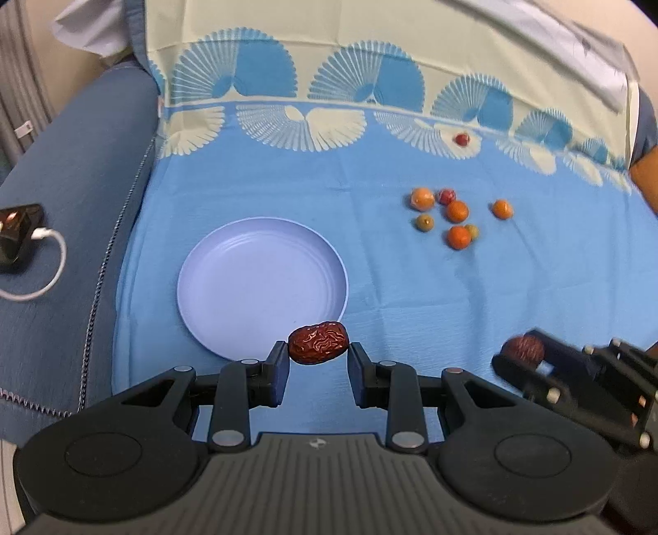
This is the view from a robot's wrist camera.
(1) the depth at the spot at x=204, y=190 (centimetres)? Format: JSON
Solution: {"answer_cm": 45.7}
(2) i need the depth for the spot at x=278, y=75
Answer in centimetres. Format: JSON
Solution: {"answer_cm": 53.2}
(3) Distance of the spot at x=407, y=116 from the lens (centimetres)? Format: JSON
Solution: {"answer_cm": 63.5}
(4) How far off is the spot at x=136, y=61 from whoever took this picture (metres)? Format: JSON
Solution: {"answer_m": 0.445}
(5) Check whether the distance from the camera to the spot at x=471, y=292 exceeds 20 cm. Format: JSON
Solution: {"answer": true}
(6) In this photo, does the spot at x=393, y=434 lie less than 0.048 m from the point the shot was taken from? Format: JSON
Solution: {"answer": false}
